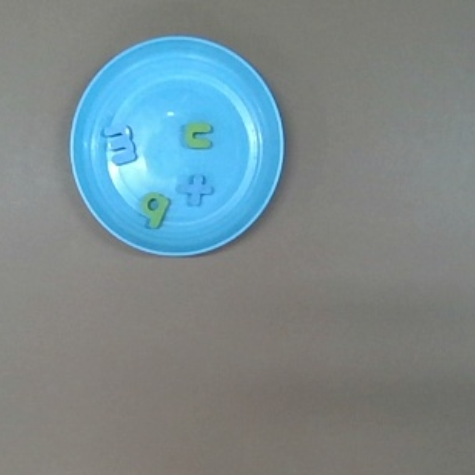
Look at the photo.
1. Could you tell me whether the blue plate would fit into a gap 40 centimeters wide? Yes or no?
yes
